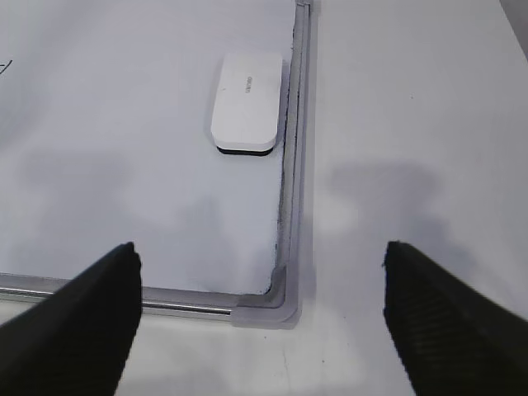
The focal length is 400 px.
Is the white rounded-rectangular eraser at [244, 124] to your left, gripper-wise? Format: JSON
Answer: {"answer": true}
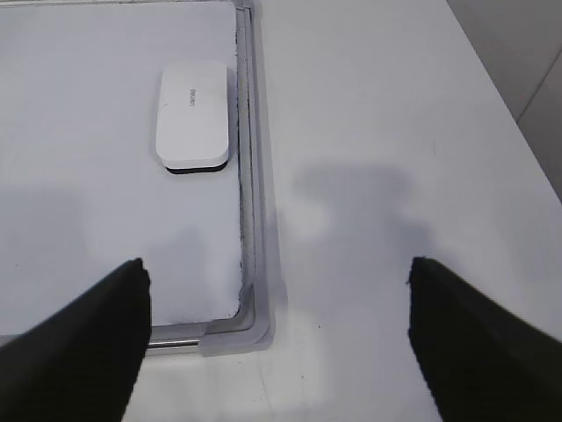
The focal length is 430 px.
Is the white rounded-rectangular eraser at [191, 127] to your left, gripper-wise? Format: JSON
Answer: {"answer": true}
